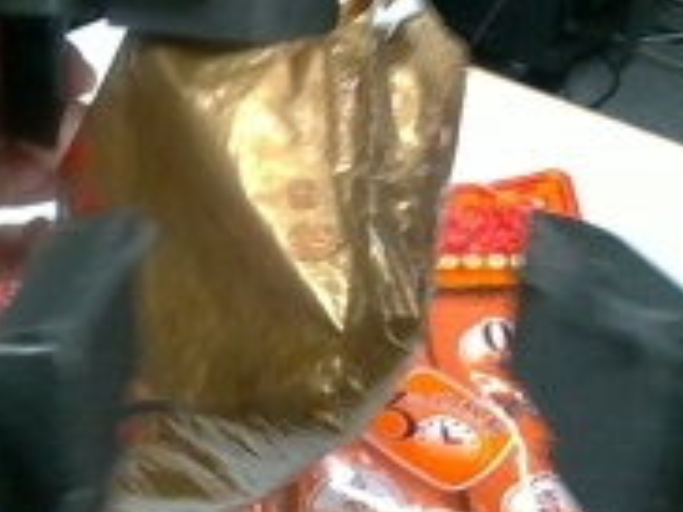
### Find which of the crinkled gold foil snack packet at (278, 218) and the orange sachets at (423, 510) lies farther from the camera.
orange sachets

### Depth of pixel (13, 121) minus depth of pixel (207, 199), in centimeters? Number only.
5.8

### depth from camera for pixel (569, 95)
Measure in centimeters. Number only.
181.8

### Depth-wise, which is further back, pixel (610, 420) or pixel (304, 50)?
pixel (304, 50)

